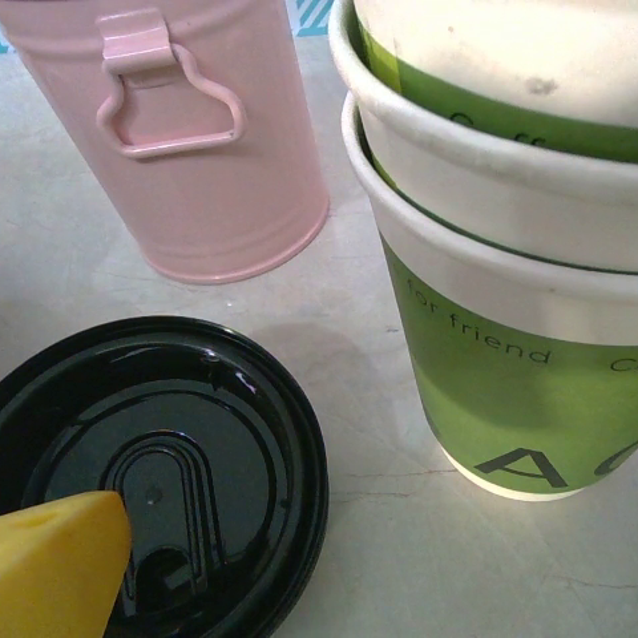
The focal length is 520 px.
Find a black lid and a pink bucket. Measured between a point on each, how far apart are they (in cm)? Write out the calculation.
Black lid: at (169, 412), depth ≈ 15.1 cm
Pink bucket: at (176, 96), depth ≈ 15.8 cm
Difference across the image ≈ 9.5 cm
Depth difference = 15.8 - 15.1 = 0.7 cm
Straight-line distance = √(difference across the image² + depth difference²) = √(9.5² + 0.7²) = 9.5 cm
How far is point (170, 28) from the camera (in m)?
0.146
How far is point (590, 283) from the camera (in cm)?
6.4
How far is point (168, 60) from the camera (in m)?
0.148
